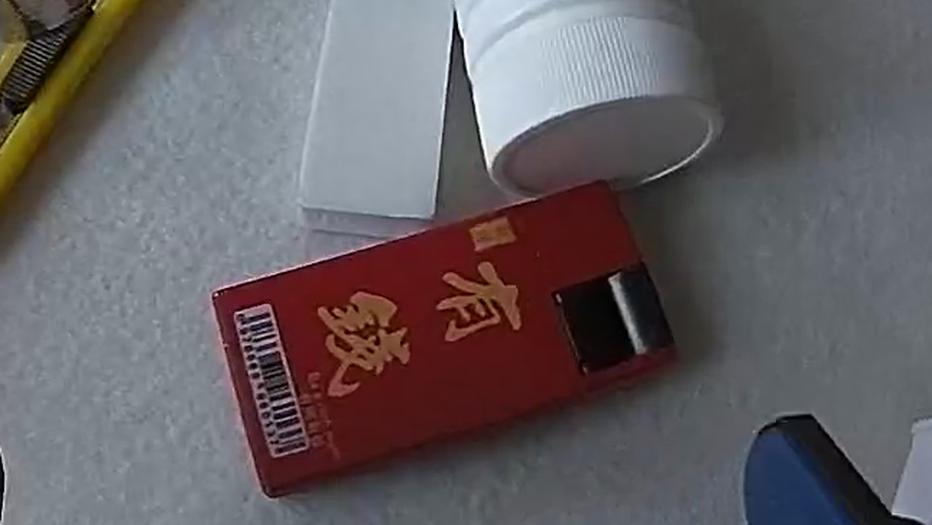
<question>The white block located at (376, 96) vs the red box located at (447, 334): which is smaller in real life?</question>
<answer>white block</answer>
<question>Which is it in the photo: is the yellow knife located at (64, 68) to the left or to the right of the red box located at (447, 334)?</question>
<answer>left</answer>
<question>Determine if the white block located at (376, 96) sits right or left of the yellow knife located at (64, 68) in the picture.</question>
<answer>right</answer>
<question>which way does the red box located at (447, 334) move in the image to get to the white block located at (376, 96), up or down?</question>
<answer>up</answer>
